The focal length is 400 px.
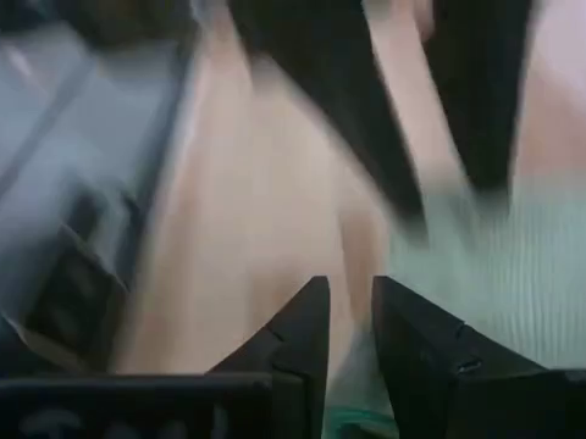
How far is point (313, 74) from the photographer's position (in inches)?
4.41

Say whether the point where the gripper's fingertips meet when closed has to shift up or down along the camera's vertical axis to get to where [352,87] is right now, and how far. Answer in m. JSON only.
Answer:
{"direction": "up", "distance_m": 0.056}

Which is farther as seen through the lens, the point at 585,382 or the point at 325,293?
the point at 325,293

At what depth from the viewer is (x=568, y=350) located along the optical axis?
0.127 meters

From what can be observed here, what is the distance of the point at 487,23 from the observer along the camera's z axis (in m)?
0.116

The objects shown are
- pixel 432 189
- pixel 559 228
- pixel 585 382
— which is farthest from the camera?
pixel 432 189

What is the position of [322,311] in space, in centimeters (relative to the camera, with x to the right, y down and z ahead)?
(0.6, 1.9, 8.1)

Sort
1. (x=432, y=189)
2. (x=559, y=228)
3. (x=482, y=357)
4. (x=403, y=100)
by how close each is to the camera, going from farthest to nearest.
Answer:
(x=403, y=100) → (x=432, y=189) → (x=559, y=228) → (x=482, y=357)

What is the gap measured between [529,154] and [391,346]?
0.162 metres

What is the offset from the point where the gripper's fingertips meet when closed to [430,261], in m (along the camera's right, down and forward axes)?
(0.041, -0.001, 0.054)

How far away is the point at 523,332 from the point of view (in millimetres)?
134

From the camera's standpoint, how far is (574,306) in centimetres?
13.7

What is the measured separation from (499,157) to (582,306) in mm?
64

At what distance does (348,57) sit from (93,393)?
0.317 feet

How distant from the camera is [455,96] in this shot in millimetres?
135

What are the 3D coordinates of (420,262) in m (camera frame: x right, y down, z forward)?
(0.053, 0.018, 0.162)

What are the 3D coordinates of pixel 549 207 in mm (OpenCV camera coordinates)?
(113, -5, 168)

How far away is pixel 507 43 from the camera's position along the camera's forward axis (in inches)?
4.51

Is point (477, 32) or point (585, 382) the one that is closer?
point (585, 382)

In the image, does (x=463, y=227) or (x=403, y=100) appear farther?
(x=403, y=100)

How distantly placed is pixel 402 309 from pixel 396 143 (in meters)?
0.055

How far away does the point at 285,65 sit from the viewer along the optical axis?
115mm

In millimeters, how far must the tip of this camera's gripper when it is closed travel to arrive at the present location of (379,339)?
19

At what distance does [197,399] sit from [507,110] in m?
0.126

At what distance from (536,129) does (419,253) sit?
108mm

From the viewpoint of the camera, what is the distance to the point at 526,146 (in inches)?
7.91

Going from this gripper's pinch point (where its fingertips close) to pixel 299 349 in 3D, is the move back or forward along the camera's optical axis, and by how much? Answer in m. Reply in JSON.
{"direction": "back", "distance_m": 0.043}
